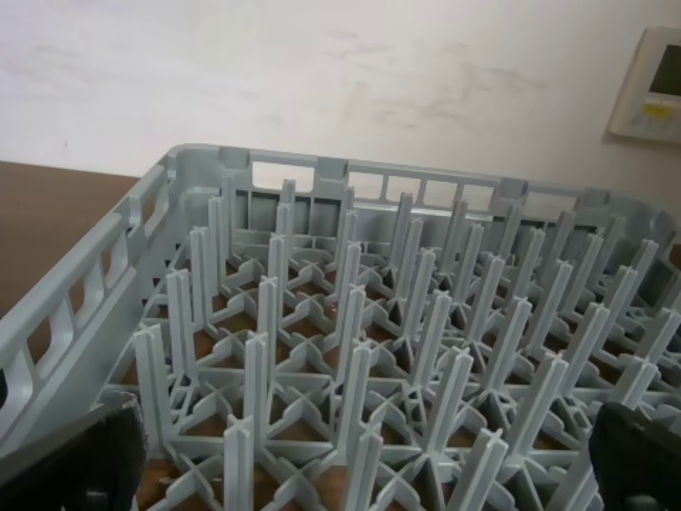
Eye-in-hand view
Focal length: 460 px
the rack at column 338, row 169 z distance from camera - 468 mm
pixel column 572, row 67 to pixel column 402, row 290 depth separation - 126 mm
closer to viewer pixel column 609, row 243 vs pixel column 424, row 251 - pixel column 424, row 251
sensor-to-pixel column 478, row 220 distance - 475 mm
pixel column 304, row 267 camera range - 426 mm
